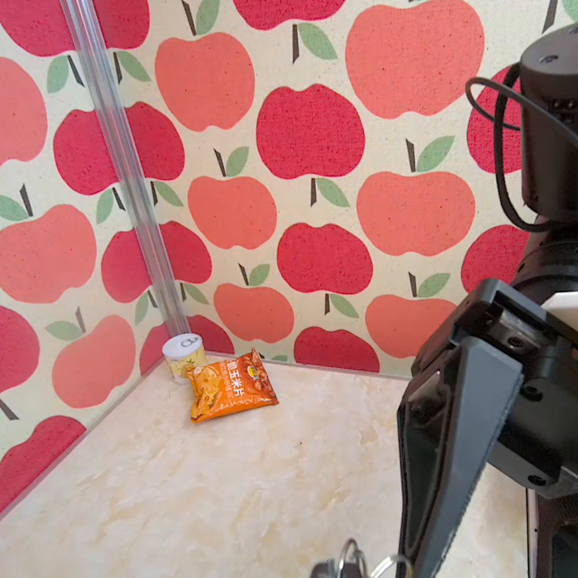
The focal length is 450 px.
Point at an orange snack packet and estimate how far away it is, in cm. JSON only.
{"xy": [232, 383], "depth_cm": 78.2}
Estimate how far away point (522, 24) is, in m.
0.555
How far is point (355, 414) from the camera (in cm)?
73.8
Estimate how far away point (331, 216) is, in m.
0.769
